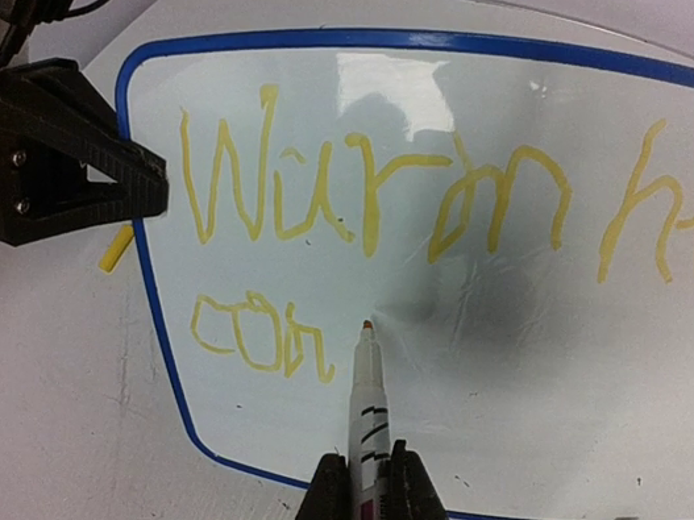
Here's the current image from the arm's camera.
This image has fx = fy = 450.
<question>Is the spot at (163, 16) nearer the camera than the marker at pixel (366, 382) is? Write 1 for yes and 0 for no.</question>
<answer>0</answer>
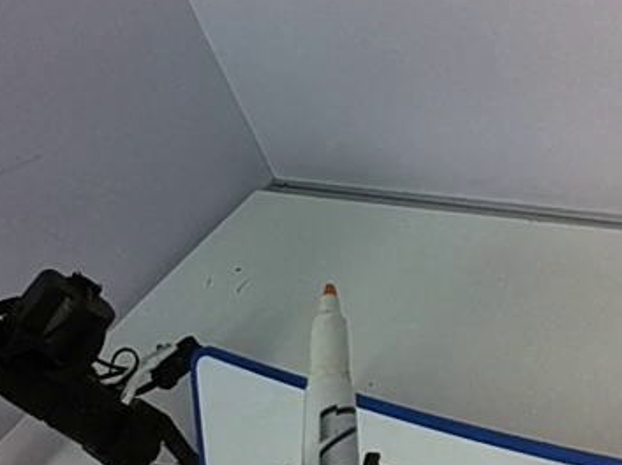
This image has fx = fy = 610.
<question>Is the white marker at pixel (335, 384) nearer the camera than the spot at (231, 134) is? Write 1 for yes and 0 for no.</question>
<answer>1</answer>
